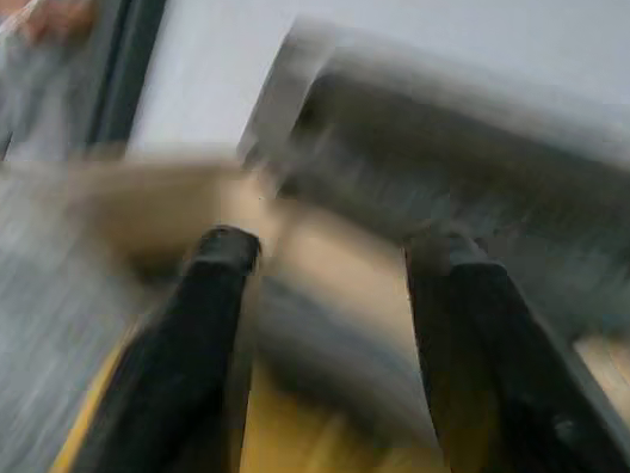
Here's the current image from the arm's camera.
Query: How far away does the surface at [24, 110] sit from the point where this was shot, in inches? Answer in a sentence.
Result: In this image, the depth of the surface at [24, 110] is roughly 40.3 inches.
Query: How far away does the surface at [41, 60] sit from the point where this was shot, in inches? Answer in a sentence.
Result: In this image, the depth of the surface at [41, 60] is roughly 38.8 inches.
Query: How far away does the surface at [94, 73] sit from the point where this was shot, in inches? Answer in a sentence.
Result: In this image, the depth of the surface at [94, 73] is roughly 31.2 inches.
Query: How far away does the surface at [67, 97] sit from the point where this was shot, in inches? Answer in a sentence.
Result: In this image, the depth of the surface at [67, 97] is roughly 39.0 inches.
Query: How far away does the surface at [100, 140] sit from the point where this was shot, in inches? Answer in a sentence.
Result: In this image, the depth of the surface at [100, 140] is roughly 32.1 inches.
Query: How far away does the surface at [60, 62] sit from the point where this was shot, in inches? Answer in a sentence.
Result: In this image, the depth of the surface at [60, 62] is roughly 39.2 inches.
